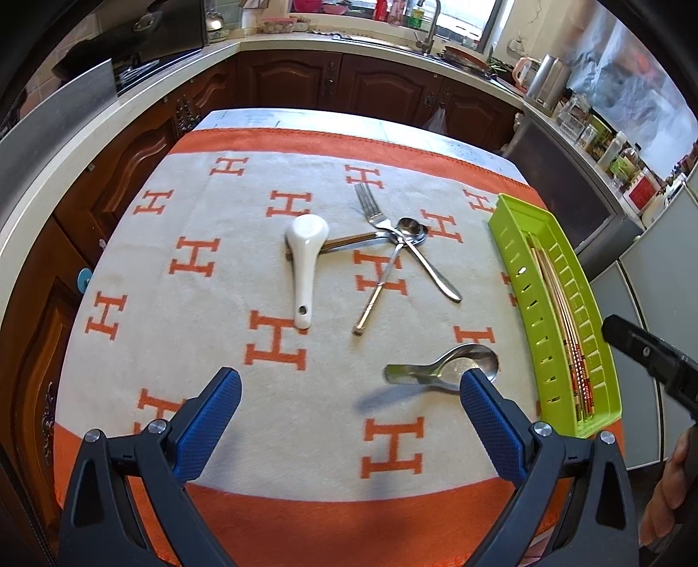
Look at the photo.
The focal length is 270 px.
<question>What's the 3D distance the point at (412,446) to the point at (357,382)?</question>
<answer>It's about 6.5 centimetres.</answer>
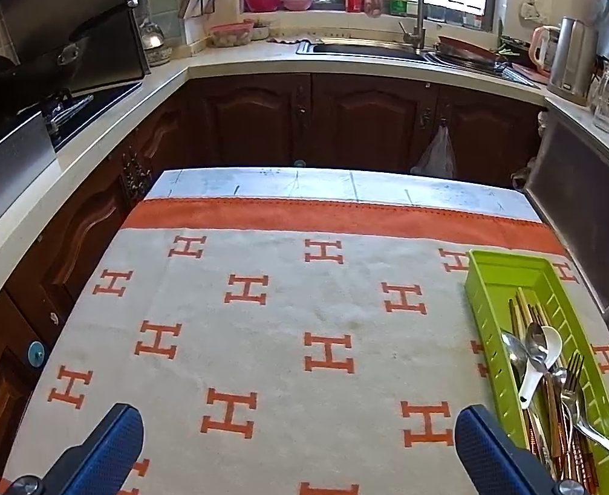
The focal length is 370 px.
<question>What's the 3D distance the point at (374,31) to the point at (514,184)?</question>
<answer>It's about 80.9 centimetres.</answer>
